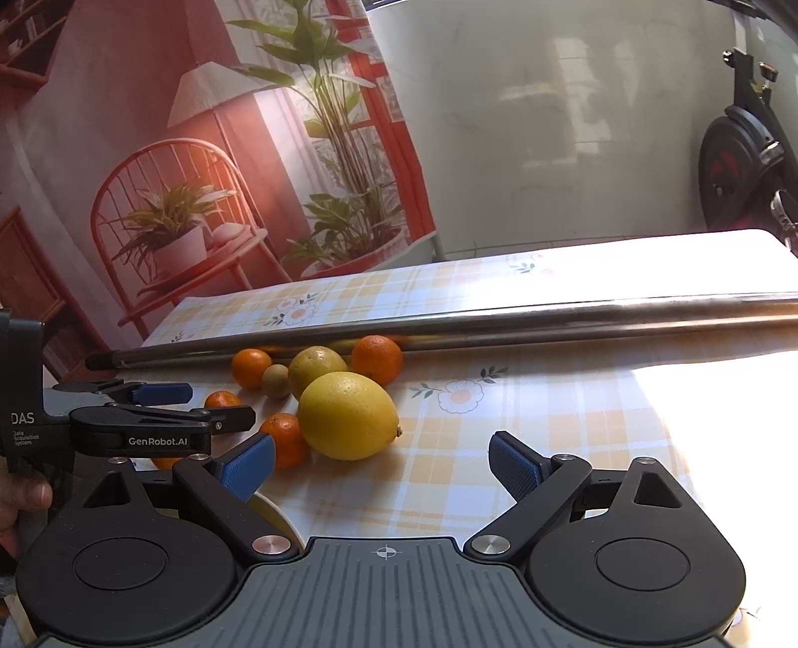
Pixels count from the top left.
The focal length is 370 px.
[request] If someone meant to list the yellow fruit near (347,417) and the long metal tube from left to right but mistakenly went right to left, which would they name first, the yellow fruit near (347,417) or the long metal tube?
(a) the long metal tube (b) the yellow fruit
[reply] a
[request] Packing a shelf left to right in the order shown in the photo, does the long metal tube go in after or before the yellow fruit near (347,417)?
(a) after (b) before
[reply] a
